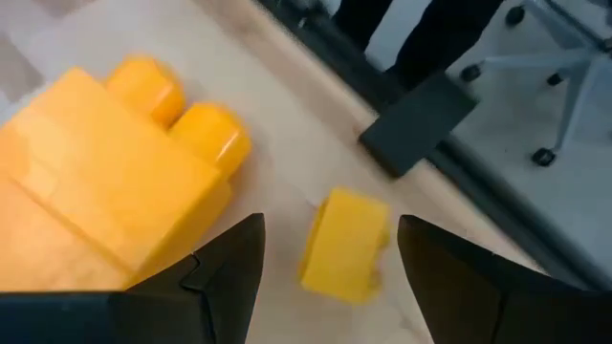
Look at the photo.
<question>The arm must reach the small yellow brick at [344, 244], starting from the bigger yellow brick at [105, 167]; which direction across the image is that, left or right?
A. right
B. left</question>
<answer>A</answer>
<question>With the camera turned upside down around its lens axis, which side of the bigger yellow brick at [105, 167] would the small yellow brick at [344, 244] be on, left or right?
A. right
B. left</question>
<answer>B</answer>
